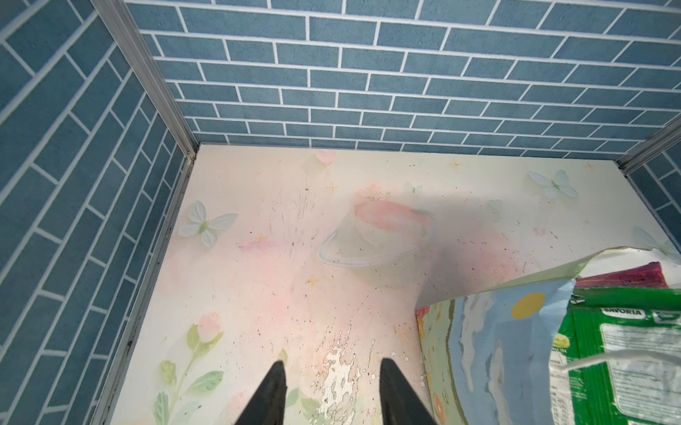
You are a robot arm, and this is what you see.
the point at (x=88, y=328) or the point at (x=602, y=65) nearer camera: point at (x=88, y=328)
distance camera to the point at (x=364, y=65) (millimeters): 477
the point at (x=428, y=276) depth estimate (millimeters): 478
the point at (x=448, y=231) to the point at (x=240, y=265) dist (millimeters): 448
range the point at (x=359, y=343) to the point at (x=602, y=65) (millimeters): 694
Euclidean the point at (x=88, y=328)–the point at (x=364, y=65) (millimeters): 645
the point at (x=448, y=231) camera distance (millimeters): 529
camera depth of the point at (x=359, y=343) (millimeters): 415
